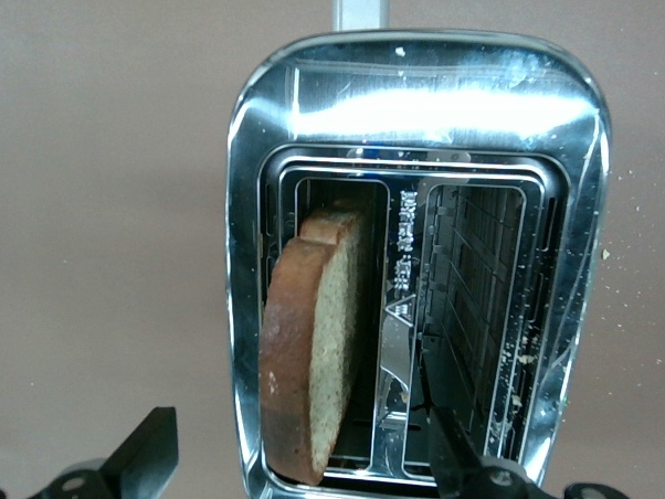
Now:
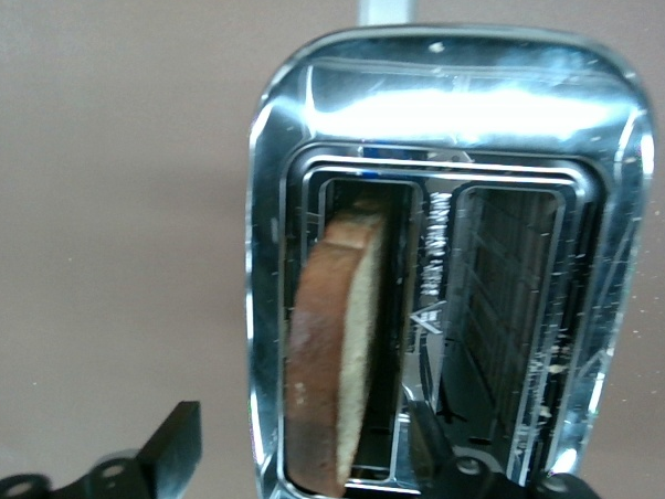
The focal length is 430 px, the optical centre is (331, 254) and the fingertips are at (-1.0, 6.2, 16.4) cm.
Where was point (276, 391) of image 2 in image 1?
[257, 383]
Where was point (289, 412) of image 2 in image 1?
[263, 401]
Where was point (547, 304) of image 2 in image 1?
[514, 296]
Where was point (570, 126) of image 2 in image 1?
[530, 125]
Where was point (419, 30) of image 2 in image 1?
[384, 35]
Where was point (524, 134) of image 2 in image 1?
[486, 132]
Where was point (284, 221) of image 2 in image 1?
[260, 219]
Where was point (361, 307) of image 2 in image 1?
[335, 301]
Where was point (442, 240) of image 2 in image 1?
[411, 235]
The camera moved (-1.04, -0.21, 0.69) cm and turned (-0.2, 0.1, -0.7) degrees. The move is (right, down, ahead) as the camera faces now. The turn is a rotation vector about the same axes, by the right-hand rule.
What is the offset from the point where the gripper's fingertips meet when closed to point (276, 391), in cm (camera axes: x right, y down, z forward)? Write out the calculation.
In image 1: (257, 383)
Lens distortion: small
With the camera's turn undone = (257, 383) rotated by (0.2, -0.1, 0.7) degrees = (255, 380)
Parallax in x = 255 - 276 = -21 px
Pixels from centre = 255 - 331 = -76 px
Depth = (focal length * move right - pixels from centre * move ahead) / parallax = (430 * (-1.04) - (-76) * 0.69) / (-21) = (-447.2 - (-52.44)) / (-21) = -394.76 / (-21) = 18.8 cm
Right of the camera = (x - centre x) * depth / focal length = (276 - 331) * 18.8 / 430 = -2.4 cm
Down from the camera = (y - centre y) * depth / focal length = (391 - 254) * 18.8 / 430 = 6.0 cm
Offset = (right, down, depth) - fingertips = (-2.4, 6.0, 18.8) - (-1.0, 6.2, 16.4) = (-1.4, -0.2, 2.4) cm
Would the fingertips close on that exact spot? no
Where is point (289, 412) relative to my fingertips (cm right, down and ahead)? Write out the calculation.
In image 1: (263, 401)
Lens distortion: small
With the camera's turn undone = (263, 401) rotated by (0.2, -0.1, 0.7) degrees = (261, 399)
Parallax in x = 261 - 289 = -28 px
Pixels from centre = 261 - 331 = -70 px
Depth = (focal length * move right - pixels from centre * move ahead) / parallax = (430 * (-1.04) - (-70) * 0.69) / (-28) = (-447.2 - (-48.3)) / (-28) = -398.9 / (-28) = 14.2 cm
Right of the camera = (x - centre x) * depth / focal length = (289 - 331) * 14.2 / 430 = -1.4 cm
Down from the camera = (y - centre y) * depth / focal length = (412 - 254) * 14.2 / 430 = 5.2 cm
Offset = (right, down, depth) - fingertips = (-1.4, 5.2, 14.2) - (-1.0, 6.2, 16.4) = (-0.4, -1.0, -2.2) cm
Would the fingertips close on that exact spot? maybe
